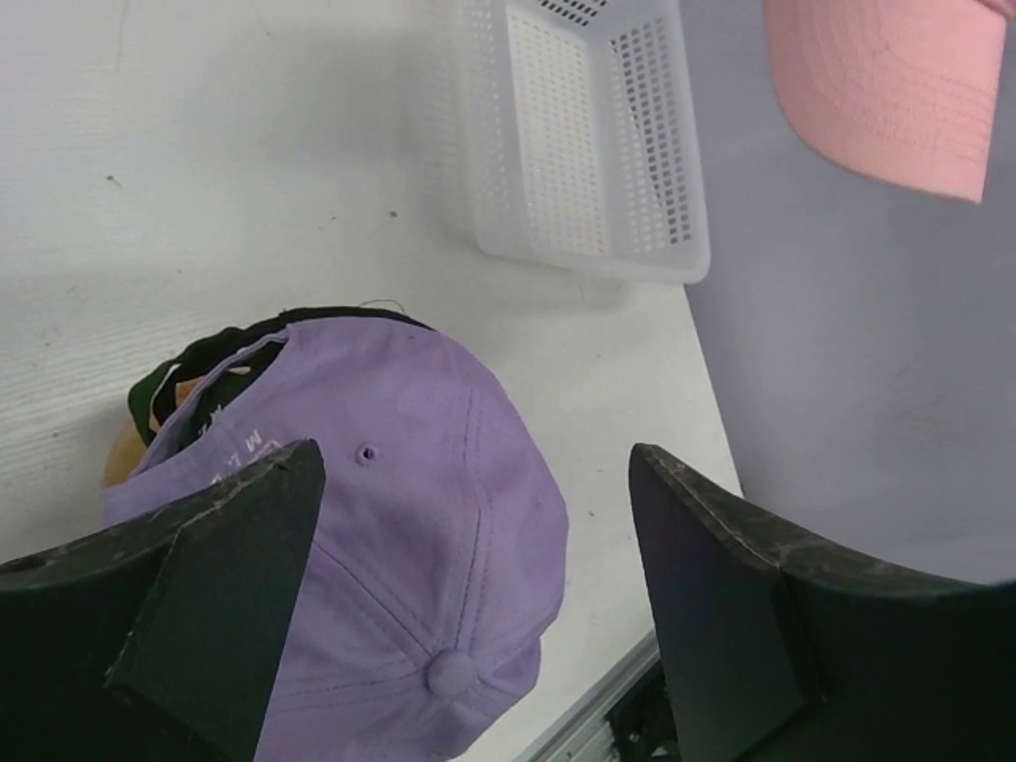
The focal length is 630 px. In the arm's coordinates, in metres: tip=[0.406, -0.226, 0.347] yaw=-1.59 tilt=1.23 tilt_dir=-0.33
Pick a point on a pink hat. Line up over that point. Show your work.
Pink hat: at (886, 83)
Spot straight below the gripper: (347, 474)
Error right in the picture ≈ 0.154 m
Error up in the picture ≈ 0.151 m
Picture right, in the arm's axes = (cos(yaw), sin(yaw)) = (cos(-1.59), sin(-1.59)) = (-0.019, -1.000)
Picture up, in the arm's axes = (-sin(yaw), cos(yaw)) = (1.000, -0.019)
Move = error right × picture right + error up × picture up = 0.154 × (-0.019, -1.000) + 0.151 × (1.000, -0.019) = (0.148, -0.157) m
Goal = tip + move = (0.406, -0.226) + (0.148, -0.157) = (0.554, -0.383) m
Length of the move = √(0.148² + (-0.157)²) = 0.216 m
Lined up already (within 0.02 m)? 0.216 ≥ 0.02, so no
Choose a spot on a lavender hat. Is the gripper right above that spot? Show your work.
Lavender hat: at (432, 591)
Spot straight below the gripper: (347, 474)
Error right in the picture ≈ 0.023 m
Error up in the picture ≈ -0.036 m
Picture right, in the arm's axes = (cos(yaw), sin(yaw)) = (cos(-1.59), sin(-1.59)) = (-0.019, -1.000)
Picture up, in the arm's axes = (-sin(yaw), cos(yaw)) = (1.000, -0.019)
Move = error right × picture right + error up × picture up = 0.023 × (-0.019, -1.000) + (-0.036) × (1.000, -0.019) = (-0.036, -0.022) m
Goal = tip + move = (0.406, -0.226) + (-0.036, -0.022) = (0.370, -0.248) m
Length of the move = √((-0.036)² + (-0.022)²) = 0.042 m
Lined up (within 0.02 m)? 0.042 ≥ 0.02, so no
